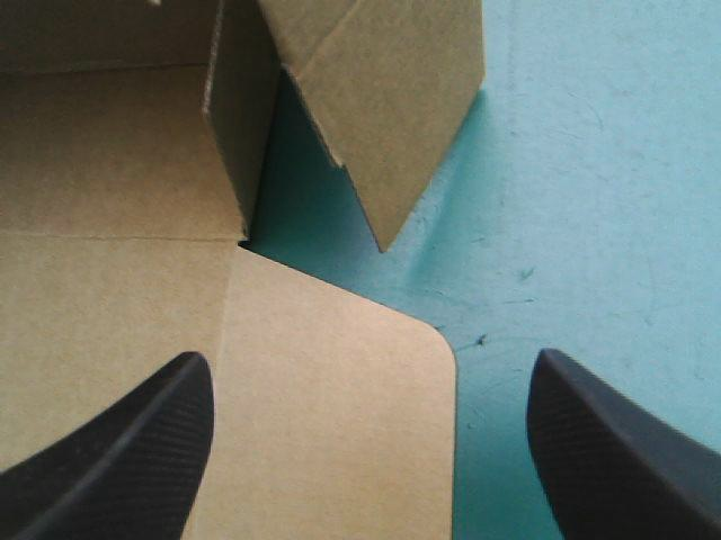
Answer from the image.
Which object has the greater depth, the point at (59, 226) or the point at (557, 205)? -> The point at (59, 226)
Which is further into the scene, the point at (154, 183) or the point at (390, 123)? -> The point at (154, 183)
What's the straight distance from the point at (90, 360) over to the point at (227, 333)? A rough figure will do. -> Approx. 6 cm
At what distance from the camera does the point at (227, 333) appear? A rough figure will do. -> Approx. 24 cm
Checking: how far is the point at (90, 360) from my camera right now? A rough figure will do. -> Approx. 24 cm
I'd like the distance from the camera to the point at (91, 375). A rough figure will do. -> Approx. 24 cm
